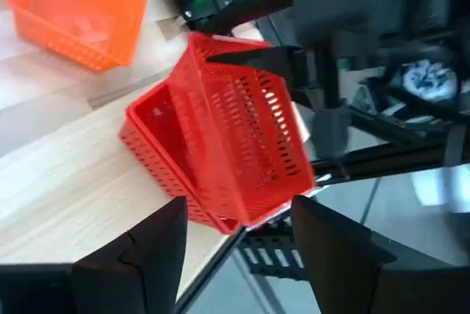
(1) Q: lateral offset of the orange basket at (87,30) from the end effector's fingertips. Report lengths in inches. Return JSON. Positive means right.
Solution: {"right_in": -6.3}
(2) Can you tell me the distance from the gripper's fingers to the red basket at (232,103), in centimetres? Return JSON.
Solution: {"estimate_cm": 15.6}
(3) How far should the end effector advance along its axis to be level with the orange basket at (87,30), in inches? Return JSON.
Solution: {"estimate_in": 10.5}
